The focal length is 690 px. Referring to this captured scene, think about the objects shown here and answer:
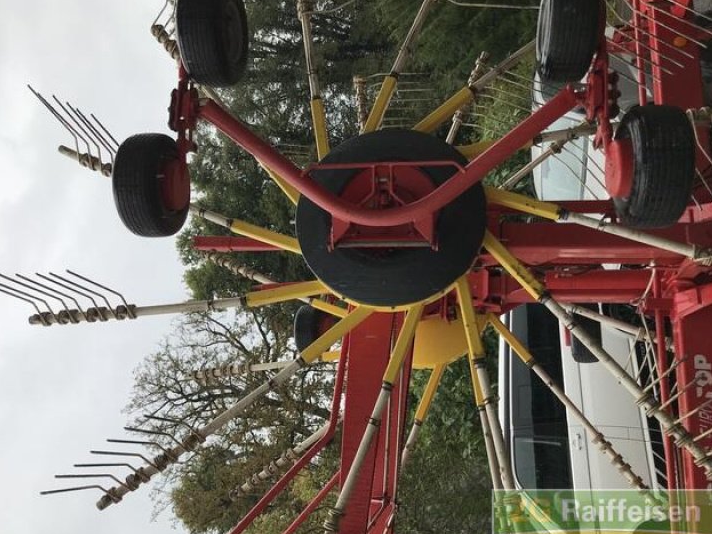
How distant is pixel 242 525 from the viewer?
3.21 m

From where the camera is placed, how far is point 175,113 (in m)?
2.61

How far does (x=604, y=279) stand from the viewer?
3.71 meters

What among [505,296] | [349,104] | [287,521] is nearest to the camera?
[505,296]

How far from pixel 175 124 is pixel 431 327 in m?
1.60

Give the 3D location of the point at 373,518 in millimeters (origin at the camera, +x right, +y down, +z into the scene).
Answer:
(80, 1153, 3153)

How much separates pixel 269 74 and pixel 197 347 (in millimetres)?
5553

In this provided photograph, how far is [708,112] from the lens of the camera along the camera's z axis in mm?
2814

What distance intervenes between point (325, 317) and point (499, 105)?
127 inches

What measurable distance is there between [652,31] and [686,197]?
188cm

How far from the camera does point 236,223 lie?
3.37 meters

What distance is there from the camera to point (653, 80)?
3751 millimetres

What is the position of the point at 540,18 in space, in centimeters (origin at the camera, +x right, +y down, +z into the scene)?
(66, -88, 248)

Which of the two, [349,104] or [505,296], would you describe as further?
[349,104]

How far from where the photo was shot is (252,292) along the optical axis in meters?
3.23

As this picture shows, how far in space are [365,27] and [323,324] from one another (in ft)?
31.8

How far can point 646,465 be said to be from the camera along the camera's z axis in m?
5.48

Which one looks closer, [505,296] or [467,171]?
[467,171]

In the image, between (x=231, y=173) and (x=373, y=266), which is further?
(x=231, y=173)

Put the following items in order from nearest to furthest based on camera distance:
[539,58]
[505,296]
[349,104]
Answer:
1. [539,58]
2. [505,296]
3. [349,104]

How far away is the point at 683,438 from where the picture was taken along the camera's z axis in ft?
8.24

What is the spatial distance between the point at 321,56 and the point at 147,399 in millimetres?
7086

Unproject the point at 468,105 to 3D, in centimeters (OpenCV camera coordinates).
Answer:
(59, -84, 362)
